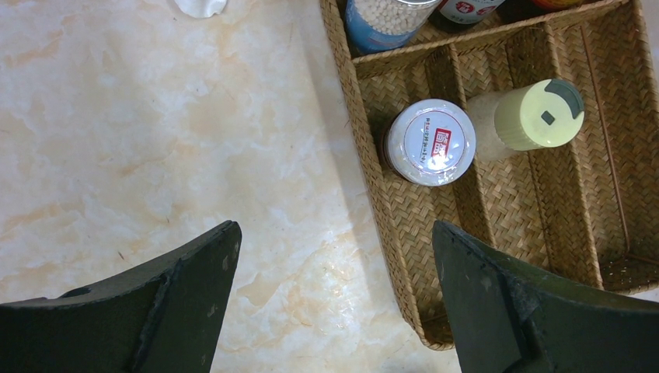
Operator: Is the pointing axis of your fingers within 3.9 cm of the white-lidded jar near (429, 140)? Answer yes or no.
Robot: no
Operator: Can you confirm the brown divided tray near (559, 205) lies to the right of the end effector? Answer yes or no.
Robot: yes
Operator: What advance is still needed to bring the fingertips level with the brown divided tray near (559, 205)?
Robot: Looks like 10.9 cm.
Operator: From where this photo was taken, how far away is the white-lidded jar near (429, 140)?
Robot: Looks like 23.5 cm.
